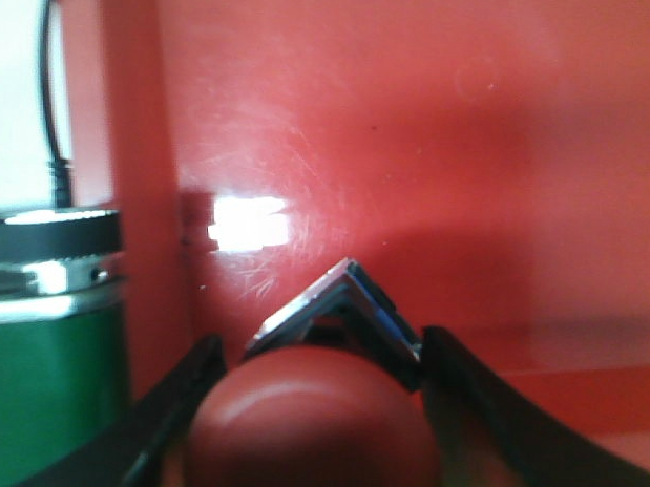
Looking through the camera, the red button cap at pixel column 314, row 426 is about 7.6 cm away.
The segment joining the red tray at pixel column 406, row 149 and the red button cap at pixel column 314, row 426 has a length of 13.5 cm.
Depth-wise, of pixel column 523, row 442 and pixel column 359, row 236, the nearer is pixel column 523, row 442.
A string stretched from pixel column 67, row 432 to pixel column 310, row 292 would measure 6.8 cm.
